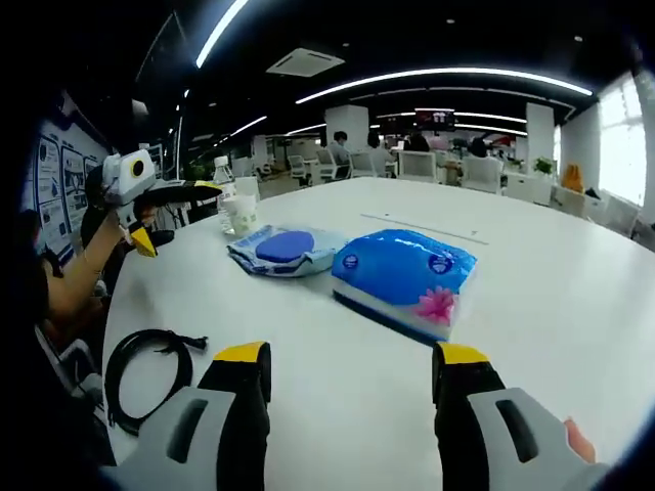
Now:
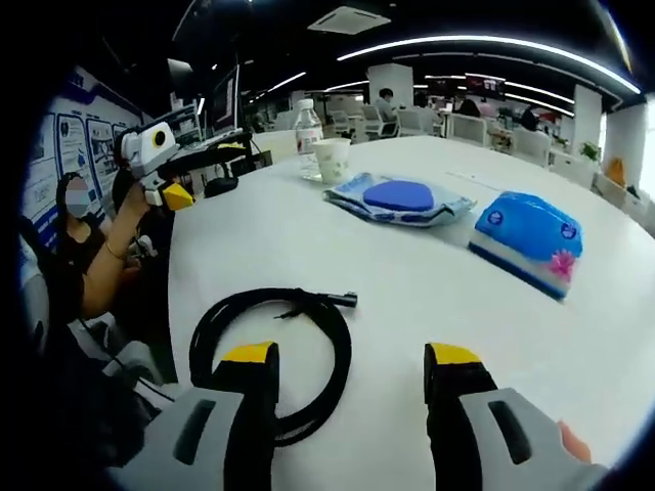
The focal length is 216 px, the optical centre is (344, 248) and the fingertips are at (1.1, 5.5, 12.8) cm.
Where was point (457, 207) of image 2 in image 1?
[321, 254]
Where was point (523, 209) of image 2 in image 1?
[383, 248]
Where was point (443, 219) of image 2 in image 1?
[308, 268]
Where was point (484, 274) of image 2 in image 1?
[342, 323]
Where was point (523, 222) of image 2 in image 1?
[381, 263]
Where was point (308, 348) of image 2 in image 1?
[162, 379]
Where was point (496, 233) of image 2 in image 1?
[353, 278]
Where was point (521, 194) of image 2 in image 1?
[390, 231]
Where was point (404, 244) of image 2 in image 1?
[274, 295]
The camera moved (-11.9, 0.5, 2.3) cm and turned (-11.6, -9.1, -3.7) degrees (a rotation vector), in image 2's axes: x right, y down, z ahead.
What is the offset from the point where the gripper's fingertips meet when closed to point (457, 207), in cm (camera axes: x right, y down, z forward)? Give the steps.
Same point in image 1: (321, 254)
Lens distortion: too large to triangulate
Estimated depth ≈ 22.8 cm
Right of the camera ≈ 13.4 cm
Down from the camera ≈ -4.9 cm
Offset = (right, down, depth) − fingertips = (13.4, -4.9, 22.8) − (1.1, 5.5, 12.8) = (12.3, -10.4, 10.0) cm
If I closed now, would that point be between the fingertips? no
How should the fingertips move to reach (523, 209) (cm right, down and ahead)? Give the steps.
Same point in image 1: (383, 248)
Lens distortion: too large to triangulate
Estimated depth ≈ 16.6 cm
Right of the camera ≈ 18.8 cm
Down from the camera ≈ -4.1 cm
Offset = (right, down, depth) − fingertips = (18.8, -4.1, 16.6) − (1.1, 5.5, 12.8) = (17.7, -9.6, 3.8) cm
If I closed now, would that point be between the fingertips? no
